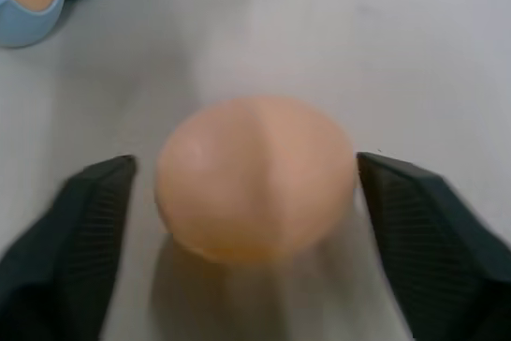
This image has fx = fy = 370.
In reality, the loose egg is 5.0 centimeters wide.
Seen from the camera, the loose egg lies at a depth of 8.5 centimeters.
